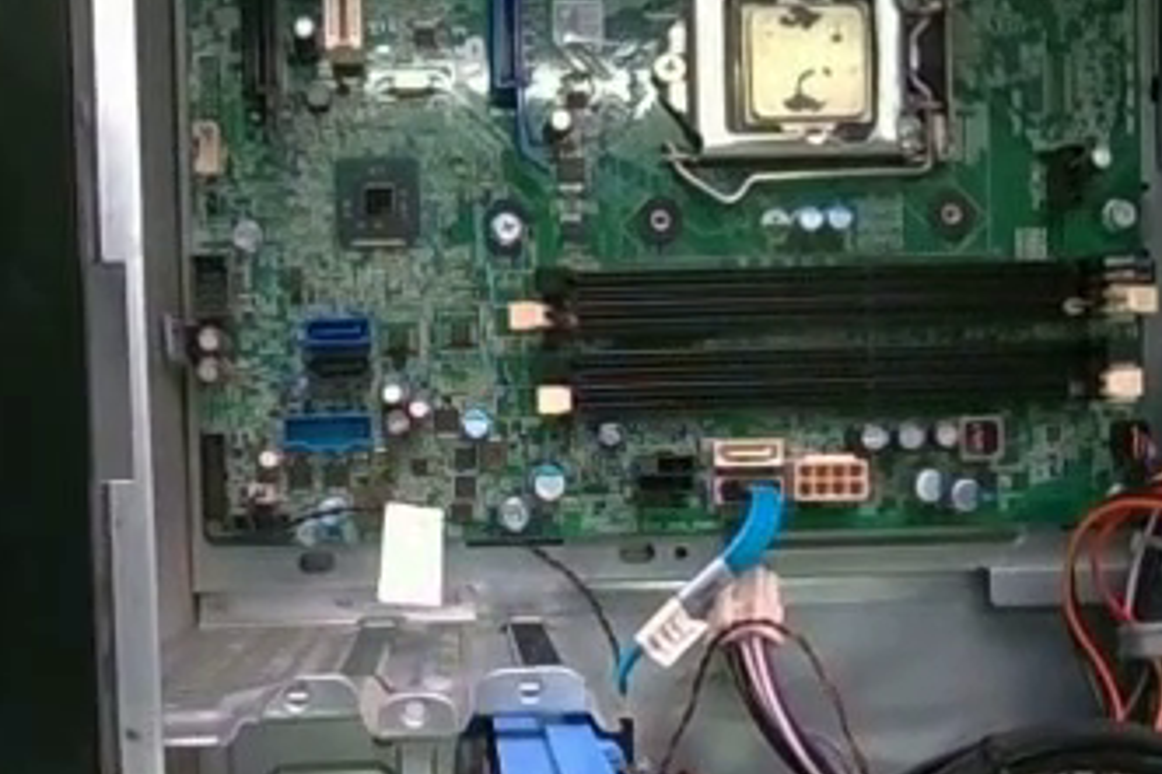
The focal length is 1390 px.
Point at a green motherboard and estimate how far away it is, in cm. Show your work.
Position in the image: (663, 26)
Edges: (187, 93), (1143, 82)
Apparent size = √((1143 − 187)² + (93 − 82)²) = 956 px
Real size ≈ 24.7 cm
Distance from the camera = focal length × real size ÷ apparent size = 1390 × 24.7 ÷ 956 = 35.9 cm
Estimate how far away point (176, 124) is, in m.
0.354
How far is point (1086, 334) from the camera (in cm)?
35.3
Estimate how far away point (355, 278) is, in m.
0.355
